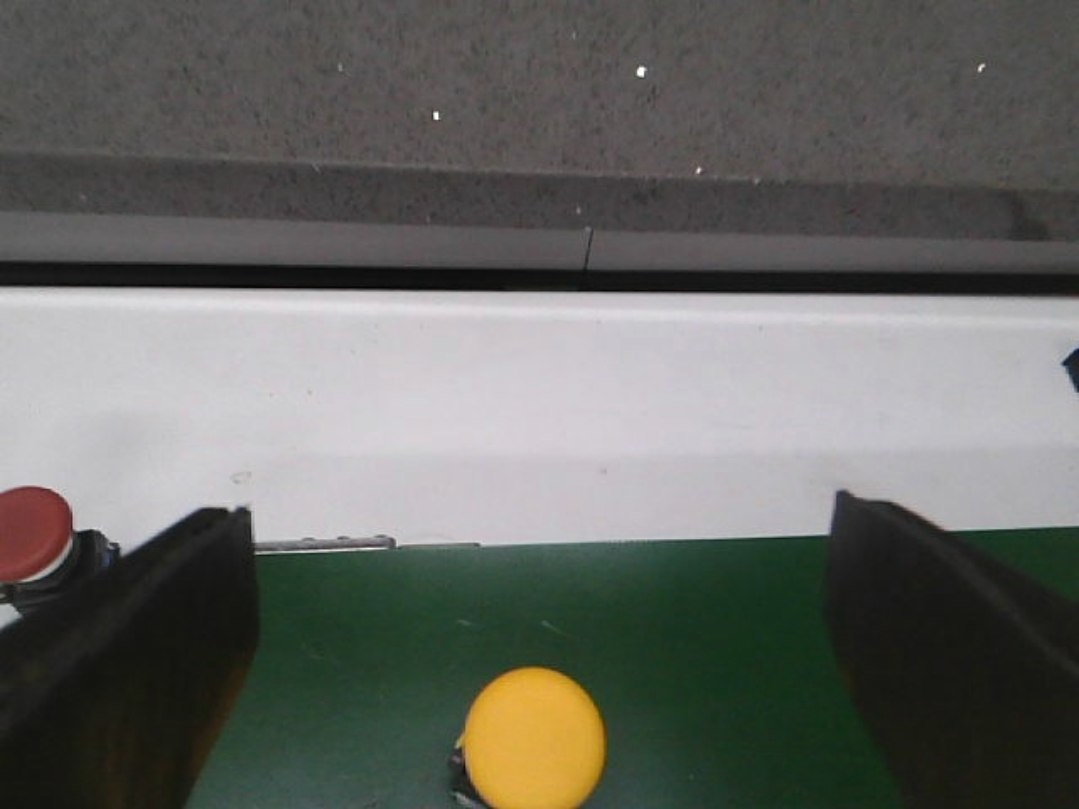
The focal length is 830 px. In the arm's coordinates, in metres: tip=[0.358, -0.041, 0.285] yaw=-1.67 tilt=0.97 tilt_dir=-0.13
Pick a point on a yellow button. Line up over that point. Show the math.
Yellow button: at (533, 742)
Spot straight below the gripper: (500, 744)
Gap right in the picture ≈ 0.007 m
Gap up in the picture ≈ 0.001 m
Picture right, in the arm's axes = (cos(yaw), sin(yaw)) = (cos(-1.67), sin(-1.67)) = (-0.099, -0.995)
Picture up, in the arm's axes = (-sin(yaw), cos(yaw)) = (0.995, -0.099)
Move = gap right · picture right + gap up · picture up = 0.007 · (-0.099, -0.995) + 0.001 · (0.995, -0.099) = (0.000, -0.007) m
New position = tip + move = (0.358, -0.041) + (0.000, -0.007) = (0.358, -0.048) m
Length of the move = √(0.000² + (-0.007)²) = 0.007 m
Lined up to begin with (within 0.02 m)? 0.007 < 0.02, so yes
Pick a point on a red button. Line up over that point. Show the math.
Red button: at (36, 514)
Spot straight below the gripper: (500, 744)
Gap right in the picture ≈ -0.173 m
Gap up in the picture ≈ 0.093 m
Picture right, in the arm's axes = (cos(yaw), sin(yaw)) = (cos(-1.67), sin(-1.67)) = (-0.099, -0.995)
Picture up, in the arm's axes = (-sin(yaw), cos(yaw)) = (0.995, -0.099)
Move = gap right · picture right + gap up · picture up = -0.173 · (-0.099, -0.995) + 0.093 · (0.995, -0.099) = (0.110, 0.163) m
New position = tip + move = (0.358, -0.041) + (0.110, 0.163) = (0.468, 0.122) m
Length of the move = √(0.110² + 0.163²) = 0.197 m
Lined up to begin with (within 0.02 m)? 0.197 ≥ 0.02, so no
